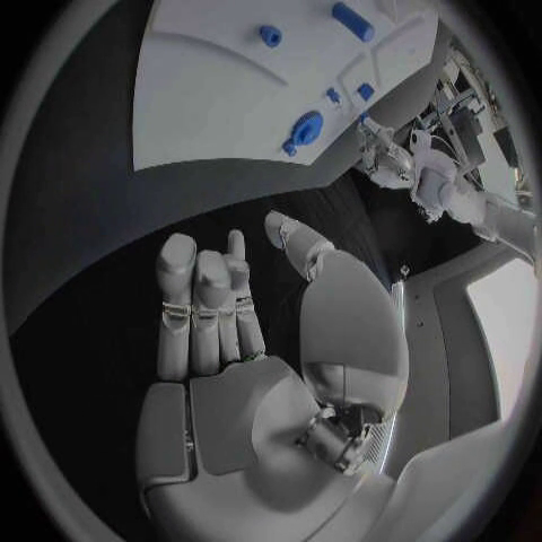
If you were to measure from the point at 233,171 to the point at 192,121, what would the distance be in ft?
0.426

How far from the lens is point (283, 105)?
0.504 feet

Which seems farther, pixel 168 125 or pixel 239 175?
pixel 239 175

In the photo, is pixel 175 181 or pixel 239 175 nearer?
pixel 175 181

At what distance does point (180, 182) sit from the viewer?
0.182m

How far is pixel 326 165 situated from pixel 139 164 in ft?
1.780

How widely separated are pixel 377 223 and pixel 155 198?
11.483ft

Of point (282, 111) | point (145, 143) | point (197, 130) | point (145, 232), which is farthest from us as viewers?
point (145, 232)

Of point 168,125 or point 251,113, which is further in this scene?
point 251,113

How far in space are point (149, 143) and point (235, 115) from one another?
3.73 inches

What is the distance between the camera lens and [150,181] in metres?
0.143

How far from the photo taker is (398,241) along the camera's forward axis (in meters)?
2.525

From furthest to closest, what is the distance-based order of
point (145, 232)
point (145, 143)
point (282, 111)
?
point (145, 232) → point (282, 111) → point (145, 143)

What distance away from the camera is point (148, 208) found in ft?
0.579

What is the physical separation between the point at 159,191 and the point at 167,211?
0.170 feet

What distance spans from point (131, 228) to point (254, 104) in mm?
225

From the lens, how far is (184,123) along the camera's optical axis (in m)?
0.110

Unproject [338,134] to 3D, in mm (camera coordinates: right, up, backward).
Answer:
(174, 263, -291)

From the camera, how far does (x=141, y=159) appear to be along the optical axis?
10.8cm

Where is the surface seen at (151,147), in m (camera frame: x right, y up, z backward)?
(-0.113, 0.097, -0.106)

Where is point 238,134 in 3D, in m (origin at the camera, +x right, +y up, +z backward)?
(-0.036, 0.141, -0.167)

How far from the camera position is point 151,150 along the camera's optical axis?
10.9cm

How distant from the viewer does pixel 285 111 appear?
0.164 m
